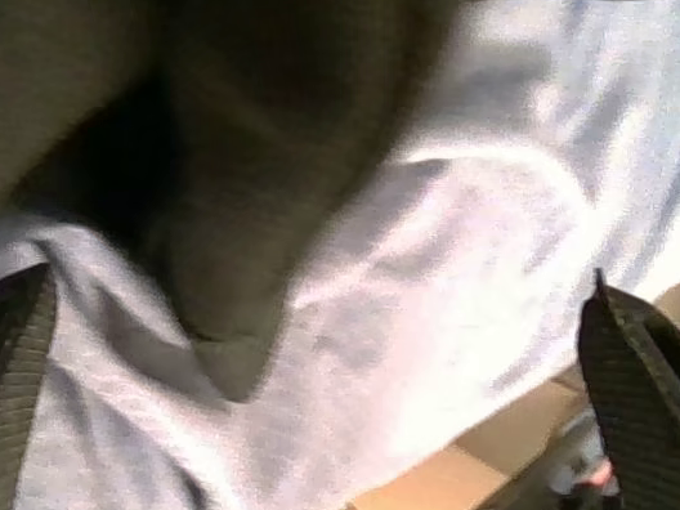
In camera coordinates, point x=68, y=450 has a depth of 19cm.
Looking through the camera, point x=295, y=428 is about 25cm away.
Of point x=65, y=419 and point x=219, y=141, the one nearer the lens is point x=219, y=141.
Taking point x=462, y=92 as the reference, point x=648, y=183 is farther away by 15cm.
The distance from the camera to point x=649, y=198 is 42cm.
